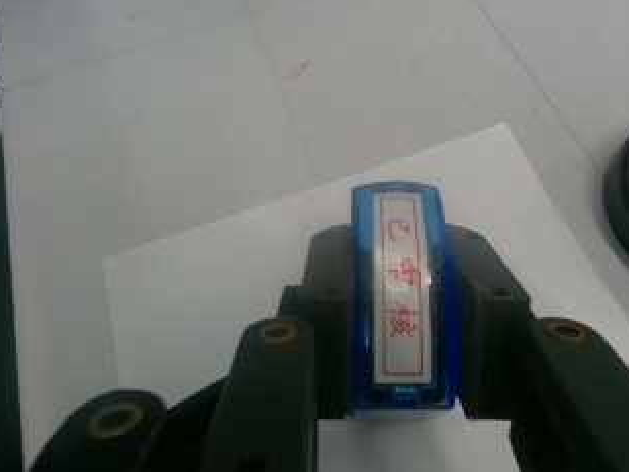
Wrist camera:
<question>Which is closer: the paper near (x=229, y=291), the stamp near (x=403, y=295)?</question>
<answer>I'd say the stamp.</answer>
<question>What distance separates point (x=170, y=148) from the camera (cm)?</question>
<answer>Approximately 17.1 cm.</answer>
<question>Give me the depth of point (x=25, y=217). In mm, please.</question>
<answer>Somewhere near 166 mm.</answer>
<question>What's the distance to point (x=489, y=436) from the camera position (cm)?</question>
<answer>Close to 11.7 cm.</answer>
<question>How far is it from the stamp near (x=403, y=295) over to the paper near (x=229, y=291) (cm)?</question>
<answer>Around 7.3 cm, point to point.</answer>
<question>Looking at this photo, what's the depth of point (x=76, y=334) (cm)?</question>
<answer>It's roughly 14.6 cm from the lens.</answer>
